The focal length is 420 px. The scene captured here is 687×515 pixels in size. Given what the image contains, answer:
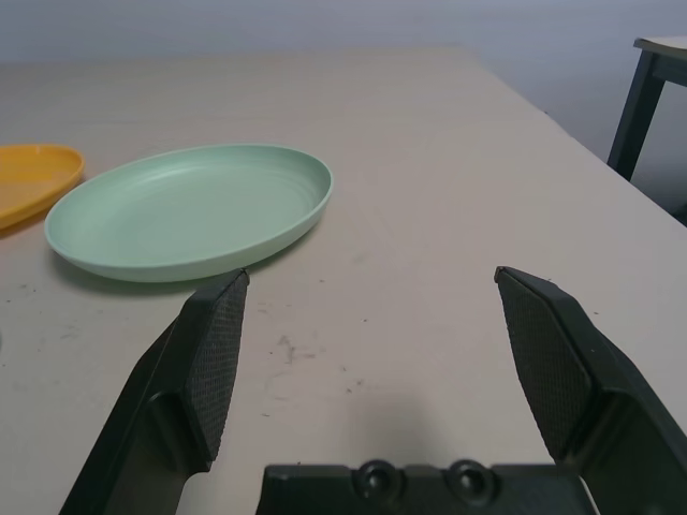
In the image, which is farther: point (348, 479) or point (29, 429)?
point (29, 429)

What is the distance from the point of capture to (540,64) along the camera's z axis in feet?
2.956

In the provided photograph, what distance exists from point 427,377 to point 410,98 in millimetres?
467

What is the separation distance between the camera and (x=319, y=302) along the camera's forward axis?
0.249 metres

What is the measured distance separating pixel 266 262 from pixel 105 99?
20.32 inches

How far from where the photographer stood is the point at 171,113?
0.567m

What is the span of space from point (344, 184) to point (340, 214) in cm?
5.3

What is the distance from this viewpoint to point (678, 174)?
3.494 ft

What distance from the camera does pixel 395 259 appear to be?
0.280 metres

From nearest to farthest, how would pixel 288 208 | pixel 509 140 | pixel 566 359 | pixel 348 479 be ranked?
1. pixel 348 479
2. pixel 566 359
3. pixel 288 208
4. pixel 509 140

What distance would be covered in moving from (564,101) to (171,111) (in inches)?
33.20

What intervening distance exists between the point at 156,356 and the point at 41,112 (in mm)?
664

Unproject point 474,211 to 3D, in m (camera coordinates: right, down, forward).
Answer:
(0.106, -0.035, 0.327)

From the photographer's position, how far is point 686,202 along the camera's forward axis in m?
1.103

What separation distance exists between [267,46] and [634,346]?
83.5cm

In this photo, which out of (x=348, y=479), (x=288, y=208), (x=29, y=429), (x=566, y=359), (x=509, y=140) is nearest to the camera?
(x=348, y=479)

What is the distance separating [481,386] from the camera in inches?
7.75

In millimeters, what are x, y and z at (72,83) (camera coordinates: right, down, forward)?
(-450, -296, 711)

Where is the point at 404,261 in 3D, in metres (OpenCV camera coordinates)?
(0.044, 0.003, 0.278)

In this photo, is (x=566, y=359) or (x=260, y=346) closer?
(x=566, y=359)

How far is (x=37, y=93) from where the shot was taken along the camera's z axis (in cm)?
66.3

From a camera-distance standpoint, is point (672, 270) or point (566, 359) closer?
point (566, 359)

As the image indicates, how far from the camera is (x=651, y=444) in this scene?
70 mm
